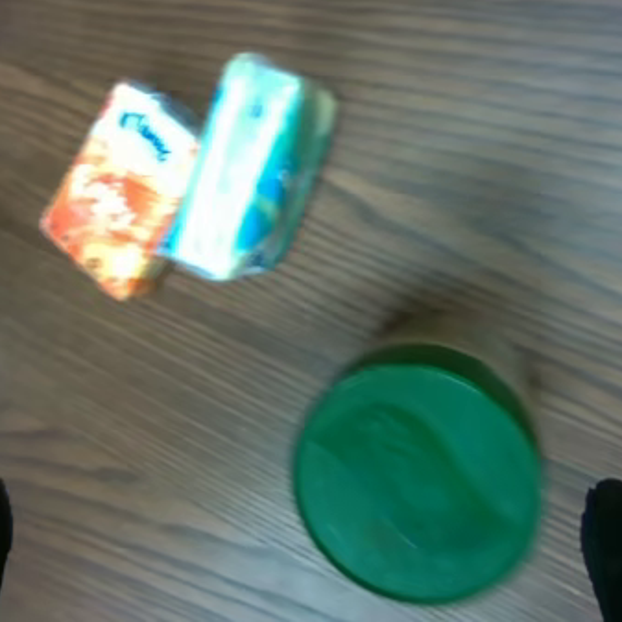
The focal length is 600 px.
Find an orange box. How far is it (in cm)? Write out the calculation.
Location: (109, 215)
Endpoints: (87, 270), (176, 106)
Size in pixels = √((176 - 87)² + (270 - 106)²) = 187 px
Real size ≈ 7.5 cm
Depth = focal length · real size / size in pixels = 600 · 7.5 / 187 = 24.1 cm
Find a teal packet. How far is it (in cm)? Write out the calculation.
Location: (274, 113)
Endpoints: (217, 279), (288, 73)
Size in pixels = √((288 - 217)² + (279 - 73)²) = 218 px
Real size ≈ 7.2 cm
Depth = focal length · real size / size in pixels = 600 · 7.2 / 218 = 19.8 cm
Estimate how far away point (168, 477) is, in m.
0.277
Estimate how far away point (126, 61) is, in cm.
26.3
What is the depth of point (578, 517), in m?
0.220
